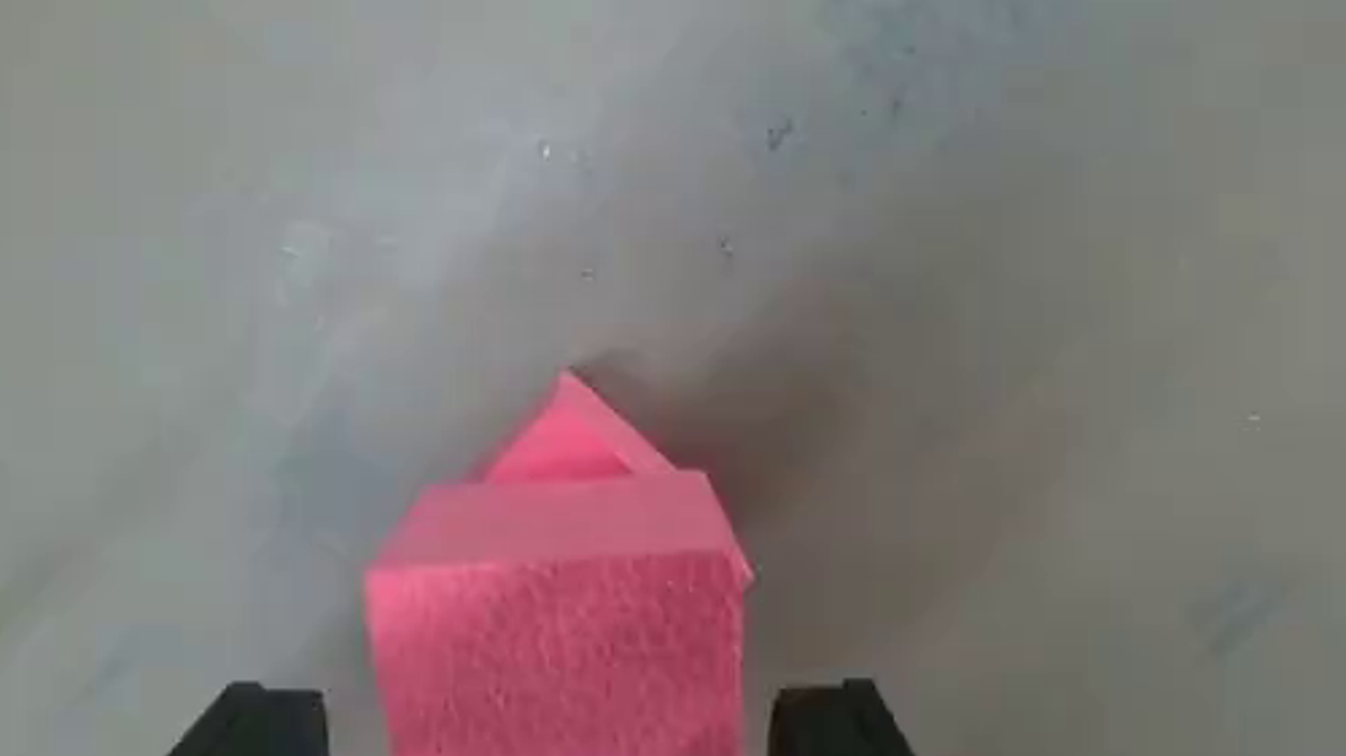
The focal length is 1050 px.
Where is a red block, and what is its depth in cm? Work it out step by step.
Pixel: (555, 606)
Opposite edges: (375, 658), (742, 624)
Size in the image = sqrt((742 - 375)**2 + (658 - 624)**2) = 369 px
Actual size ~ 5.9 cm
Distance from the camera = focal length * actual size / size in the image = 1050 * 5.9 / 369 = 16.8 cm
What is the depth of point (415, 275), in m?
0.278
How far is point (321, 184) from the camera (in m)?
0.275
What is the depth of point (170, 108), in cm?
27.2
